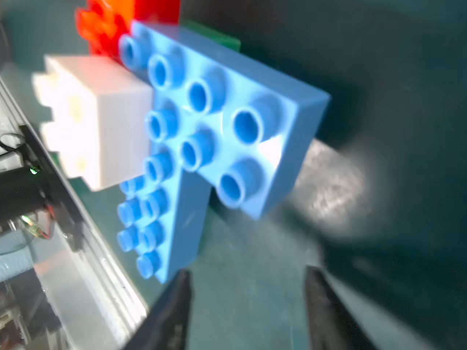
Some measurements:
Depth estimate for the top blue brick at [236, 117], please. No need to be exact. Approx. 7 centimeters.
In the image from the wrist camera, what shift lines the gripper up on the top blue brick at [236, 117]? No need to be exact. Left by 0 centimeters, then up by 6 centimeters.
